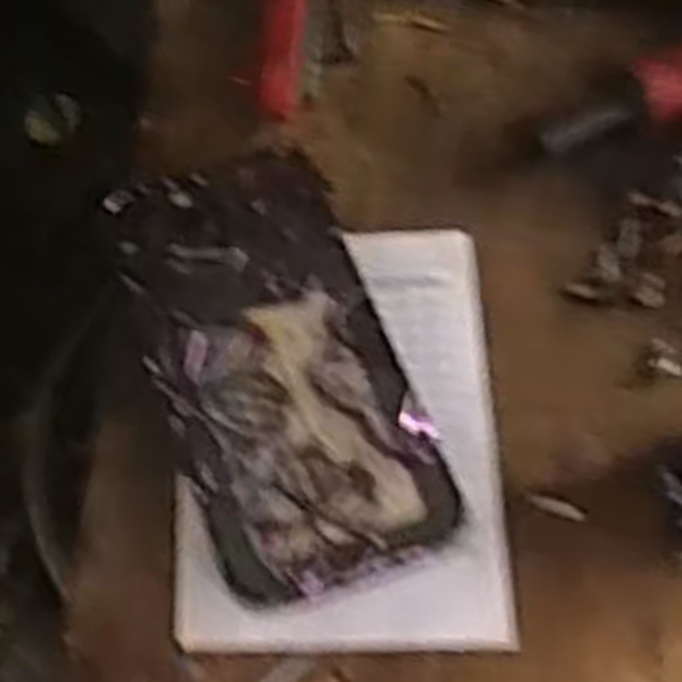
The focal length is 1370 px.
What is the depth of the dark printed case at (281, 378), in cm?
46.1
